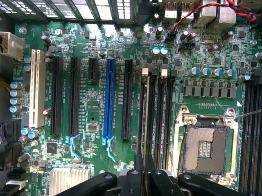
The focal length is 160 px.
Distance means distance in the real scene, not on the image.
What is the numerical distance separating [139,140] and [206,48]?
13.4 centimetres

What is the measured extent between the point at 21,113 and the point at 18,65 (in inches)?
2.27

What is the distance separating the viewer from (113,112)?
0.624ft

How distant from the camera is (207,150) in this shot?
0.191m

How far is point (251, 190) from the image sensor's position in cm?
19.2

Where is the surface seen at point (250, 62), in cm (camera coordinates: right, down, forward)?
(14.3, -4.4, 18.9)

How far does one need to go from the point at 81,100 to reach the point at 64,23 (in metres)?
0.093

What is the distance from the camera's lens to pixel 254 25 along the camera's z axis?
0.184 metres

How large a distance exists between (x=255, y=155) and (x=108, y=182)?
0.190 metres

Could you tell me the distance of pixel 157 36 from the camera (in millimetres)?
189

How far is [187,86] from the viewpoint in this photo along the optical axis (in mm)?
186

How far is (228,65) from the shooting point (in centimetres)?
19.0

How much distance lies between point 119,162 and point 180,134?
8.0 centimetres

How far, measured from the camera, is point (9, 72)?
0.609 feet

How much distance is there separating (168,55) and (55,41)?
13.3cm

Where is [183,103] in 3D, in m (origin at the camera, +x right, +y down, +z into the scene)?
(0.062, 0.004, 0.191)

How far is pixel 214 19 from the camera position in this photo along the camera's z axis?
0.544ft

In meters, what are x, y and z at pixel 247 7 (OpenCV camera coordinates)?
(0.126, -0.100, 0.172)
